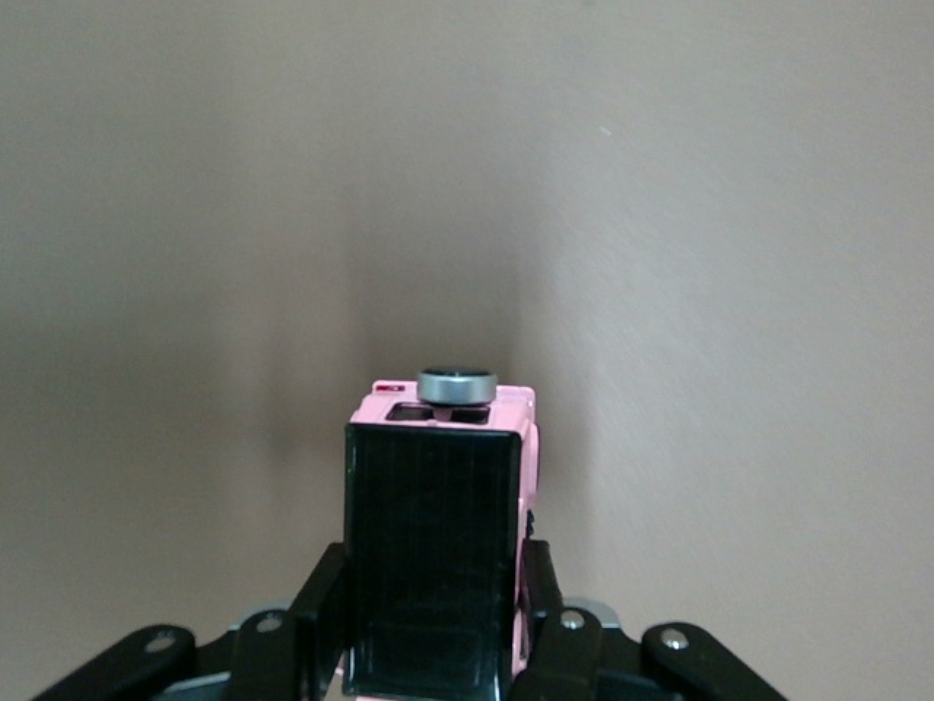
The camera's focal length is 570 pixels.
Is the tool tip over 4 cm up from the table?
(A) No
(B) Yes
(B) Yes
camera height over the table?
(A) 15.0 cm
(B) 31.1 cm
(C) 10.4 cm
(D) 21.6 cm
(D) 21.6 cm
